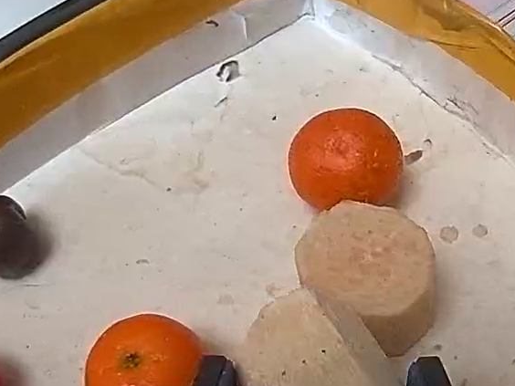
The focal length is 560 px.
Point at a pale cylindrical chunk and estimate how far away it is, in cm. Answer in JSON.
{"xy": [362, 256], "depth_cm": 14.4}
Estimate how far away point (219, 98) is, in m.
0.22
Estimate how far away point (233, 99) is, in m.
0.22
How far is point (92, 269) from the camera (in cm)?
17.7
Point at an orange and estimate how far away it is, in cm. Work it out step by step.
Position in the image: (346, 150)
Endpoints: (288, 164), (401, 151)
Size in the image = sqrt((401 - 288)^2 + (164 - 151)^2) = 114 px
Physical size: about 3.5 cm
Distance from the camera = focal length * physical size / size in the image = 560 * 3.5 / 114 = 17.2 cm
